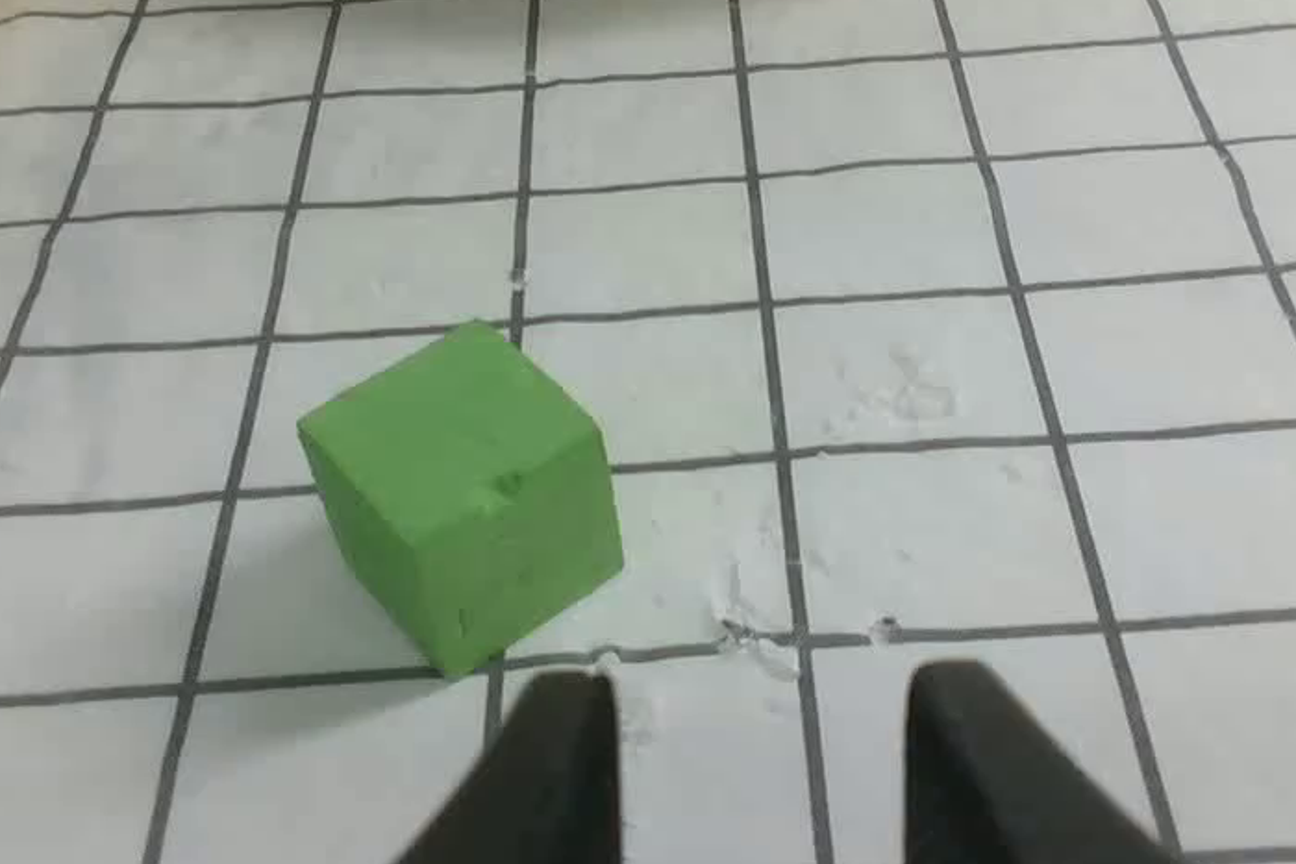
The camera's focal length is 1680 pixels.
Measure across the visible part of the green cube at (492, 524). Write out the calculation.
Actual span: about 4.8 cm
Edges: (387, 368), (554, 617)
Span in pixels = sqrt((554 - 387)^2 + (617 - 368)^2) = 300 px
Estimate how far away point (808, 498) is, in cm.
28.7
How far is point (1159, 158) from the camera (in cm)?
34.7
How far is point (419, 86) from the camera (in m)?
0.39
